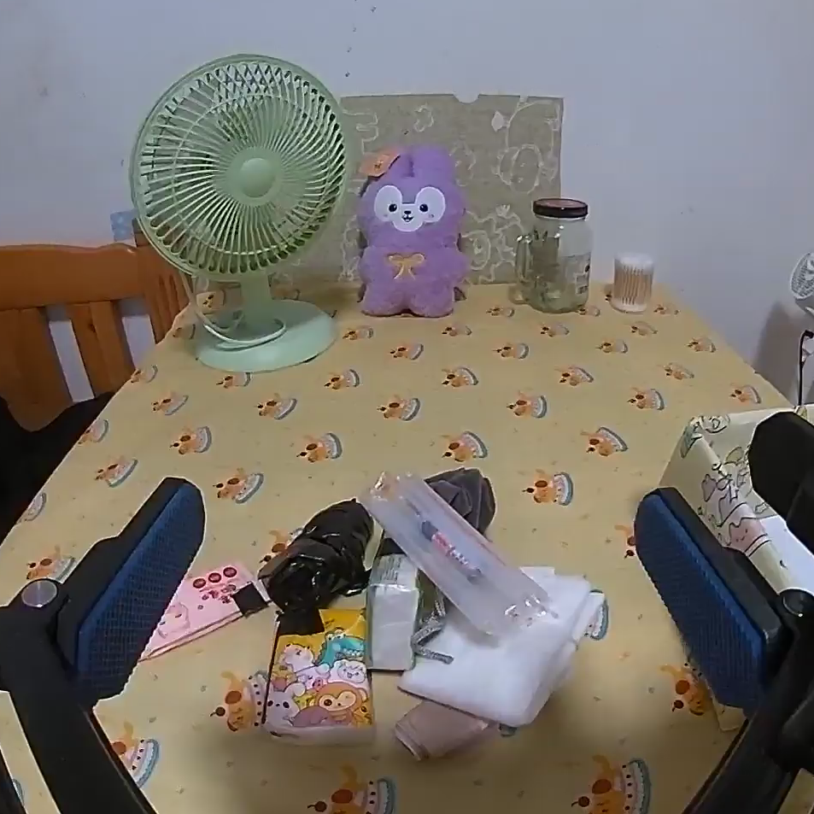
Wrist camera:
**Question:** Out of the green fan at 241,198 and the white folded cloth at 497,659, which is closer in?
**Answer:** the white folded cloth

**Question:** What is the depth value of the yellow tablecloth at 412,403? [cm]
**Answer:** 48.3 cm

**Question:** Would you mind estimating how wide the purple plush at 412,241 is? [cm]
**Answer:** 13.1 cm

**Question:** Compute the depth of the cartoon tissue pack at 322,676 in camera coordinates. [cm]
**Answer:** 20.8 cm

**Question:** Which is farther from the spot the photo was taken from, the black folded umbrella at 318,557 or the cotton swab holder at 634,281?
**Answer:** the cotton swab holder

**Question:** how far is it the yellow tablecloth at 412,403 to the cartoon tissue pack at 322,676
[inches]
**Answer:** 11.6 in

